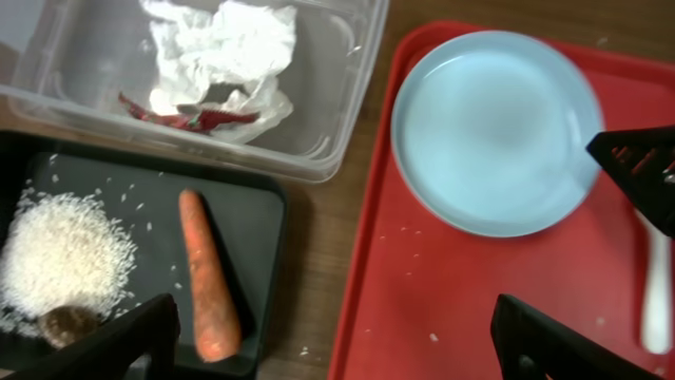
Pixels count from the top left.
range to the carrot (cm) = 28.1
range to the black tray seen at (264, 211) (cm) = 31.4
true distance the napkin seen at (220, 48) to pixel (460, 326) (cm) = 32.5
